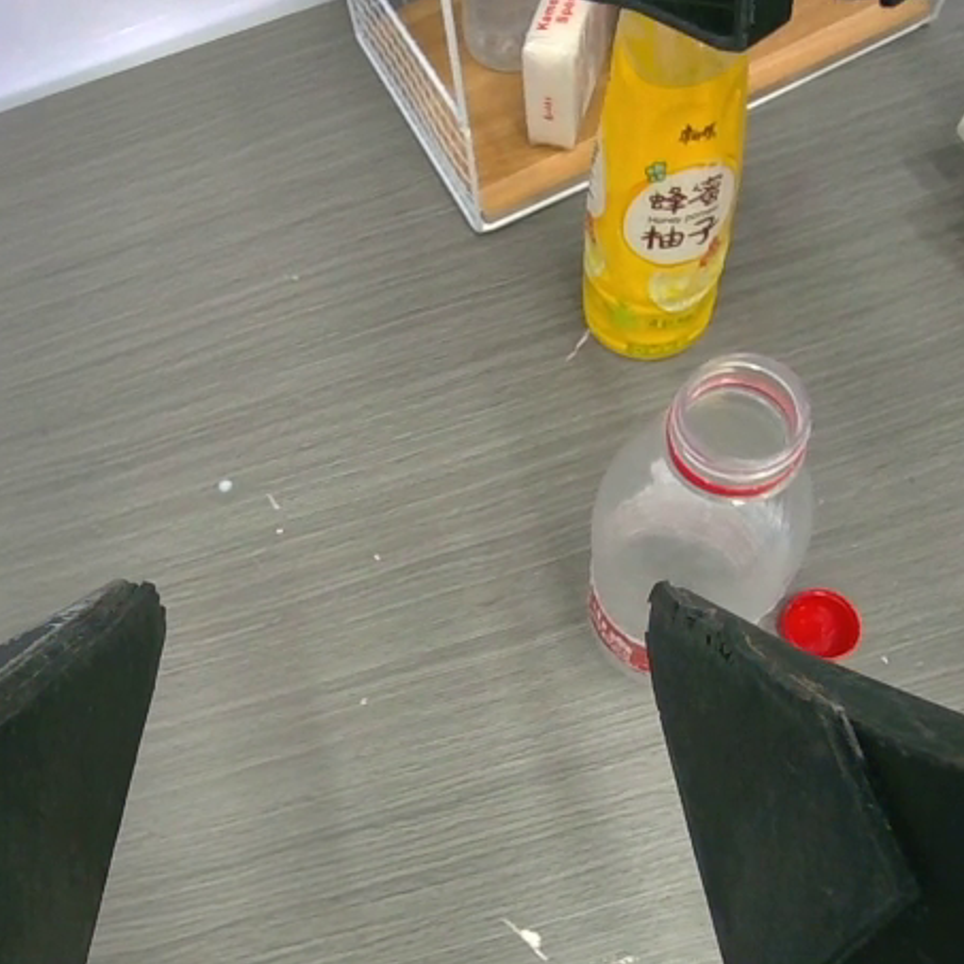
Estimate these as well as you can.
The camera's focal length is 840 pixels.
[request] Which direction, right or left, gets the red cap at (818,620) over to the yellow bottle?
[reply] left
[request] If the robot picked up the red cap at (818,620) and carried it over to the yellow bottle, would it move up or down in the image?
[reply] up
[request] Is it true that advancing the gripper 0.2 m would make its fingertips undershoot the red cap at (818,620)?
[reply] Nope.
